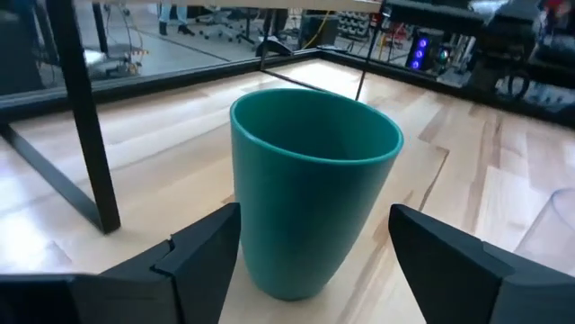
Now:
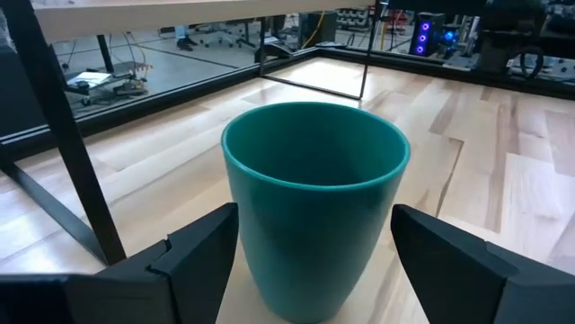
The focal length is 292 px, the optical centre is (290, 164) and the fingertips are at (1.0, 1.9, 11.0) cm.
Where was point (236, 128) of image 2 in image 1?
[245, 104]
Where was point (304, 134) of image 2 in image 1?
[305, 118]
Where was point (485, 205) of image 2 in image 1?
[464, 210]
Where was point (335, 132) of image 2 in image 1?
[335, 120]
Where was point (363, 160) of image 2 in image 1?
[358, 147]
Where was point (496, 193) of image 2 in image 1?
[475, 199]
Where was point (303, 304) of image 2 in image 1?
[288, 281]
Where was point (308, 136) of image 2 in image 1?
[309, 120]
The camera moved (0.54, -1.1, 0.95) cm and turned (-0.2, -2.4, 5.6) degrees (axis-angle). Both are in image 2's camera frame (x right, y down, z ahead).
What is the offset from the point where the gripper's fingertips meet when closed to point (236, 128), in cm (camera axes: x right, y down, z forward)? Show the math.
Match in image 1: (245, 104)
Lens distortion: small
Without the rotation = (245, 104) rotated by (0.2, 2.4, -5.6) degrees = (252, 107)
Parallax in y = 107 - 128 = -21 px
Pixels from centre = 107 - 164 = -57 px
Depth = (focal length · move down - pixels from centre · move ahead) / parallax = (292 · (-1.1) - (-57) · 0.95) / (-21) = (-321.2 - (-54.15)) / (-21) = -267.05 / (-21) = 12.7 cm
Right of the camera = (x - centre x) · depth / focal length = (236 - 290) · 12.7 / 292 = -2.3 cm
Down from the camera = (y - centre y) · depth / focal length = (128 - 164) · 12.7 / 292 = -1.6 cm
From the fingertips = (right, down, depth) - fingertips = (-2.3, -1.6, 12.7) - (1.0, 1.9, 11.0) = (-3.3, -3.5, 1.7) cm
Between the fingers? no
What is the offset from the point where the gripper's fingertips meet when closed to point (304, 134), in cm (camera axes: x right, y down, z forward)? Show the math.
Match in image 1: (305, 118)
Lens distortion: small
Without the rotation = (305, 118) rotated by (0.2, 2.4, -5.6) degrees = (313, 115)
Parallax in y = 115 - 134 = -19 px
Pixels from centre = 115 - 164 = -49 px
Depth = (focal length · move down - pixels from centre · move ahead) / parallax = (292 · (-1.1) - (-49) · 0.95) / (-19) = (-321.2 - (-46.55)) / (-19) = -274.65 / (-19) = 14.5 cm
Right of the camera = (x - centre x) · depth / focal length = (304 - 290) · 14.5 / 292 = 0.7 cm
Down from the camera = (y - centre y) · depth / focal length = (134 - 164) · 14.5 / 292 = -1.5 cm
From the fingertips = (right, down, depth) - fingertips = (0.7, -1.5, 14.5) - (1.0, 1.9, 11.0) = (-0.3, -3.4, 3.5) cm
Between the fingers? no
